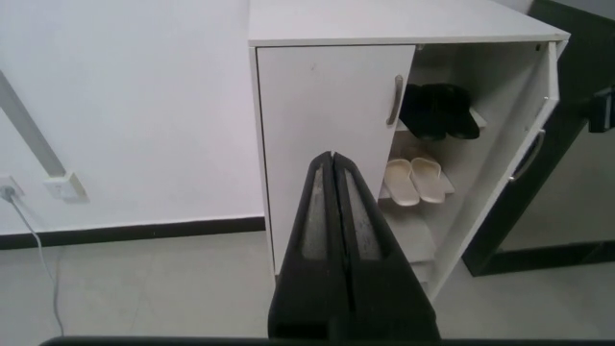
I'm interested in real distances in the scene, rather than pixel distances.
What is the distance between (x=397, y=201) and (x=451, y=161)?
0.206m

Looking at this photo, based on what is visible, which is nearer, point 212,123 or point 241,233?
point 212,123

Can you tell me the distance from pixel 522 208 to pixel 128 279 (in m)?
1.181

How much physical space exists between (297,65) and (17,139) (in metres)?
0.804

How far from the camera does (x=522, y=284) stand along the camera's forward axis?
3.436ft

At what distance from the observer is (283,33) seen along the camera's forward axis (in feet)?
1.497

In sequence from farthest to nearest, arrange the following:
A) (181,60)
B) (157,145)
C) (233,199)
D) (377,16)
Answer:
(233,199), (157,145), (181,60), (377,16)

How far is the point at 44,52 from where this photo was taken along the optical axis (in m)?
0.680

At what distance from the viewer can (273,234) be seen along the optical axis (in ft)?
2.378

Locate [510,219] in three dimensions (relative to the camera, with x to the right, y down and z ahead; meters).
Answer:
(0.563, 0.113, 0.858)

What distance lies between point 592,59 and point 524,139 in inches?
8.47

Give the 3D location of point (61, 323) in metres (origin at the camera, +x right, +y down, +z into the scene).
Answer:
(-0.713, 0.423, 0.917)

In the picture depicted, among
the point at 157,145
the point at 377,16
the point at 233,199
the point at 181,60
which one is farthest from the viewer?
the point at 233,199

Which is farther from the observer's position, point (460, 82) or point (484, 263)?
point (484, 263)

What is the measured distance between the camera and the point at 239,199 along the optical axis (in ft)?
3.458

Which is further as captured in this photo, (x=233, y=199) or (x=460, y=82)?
(x=233, y=199)

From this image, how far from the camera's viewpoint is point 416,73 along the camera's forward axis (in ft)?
2.702

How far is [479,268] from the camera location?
1.012 metres

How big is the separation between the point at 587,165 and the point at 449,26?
54.1 cm

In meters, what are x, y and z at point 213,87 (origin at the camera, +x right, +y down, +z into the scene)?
(-0.229, -0.226, 0.782)

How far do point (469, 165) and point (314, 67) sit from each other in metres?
0.510

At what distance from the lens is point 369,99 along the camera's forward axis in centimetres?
53.2

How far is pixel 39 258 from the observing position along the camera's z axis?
41.39 inches
